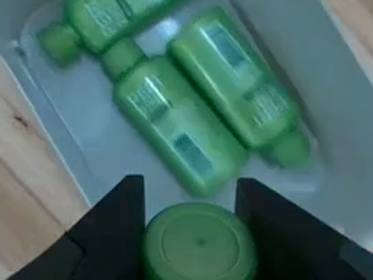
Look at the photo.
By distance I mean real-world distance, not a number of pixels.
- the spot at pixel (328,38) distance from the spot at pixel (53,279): 196 millimeters
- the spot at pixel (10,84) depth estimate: 272 millimeters
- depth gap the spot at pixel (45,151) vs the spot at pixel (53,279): 214 millimeters
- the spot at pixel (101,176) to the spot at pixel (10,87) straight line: 75 millimeters
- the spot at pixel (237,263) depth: 85 millimeters
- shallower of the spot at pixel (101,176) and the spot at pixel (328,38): the spot at pixel (328,38)
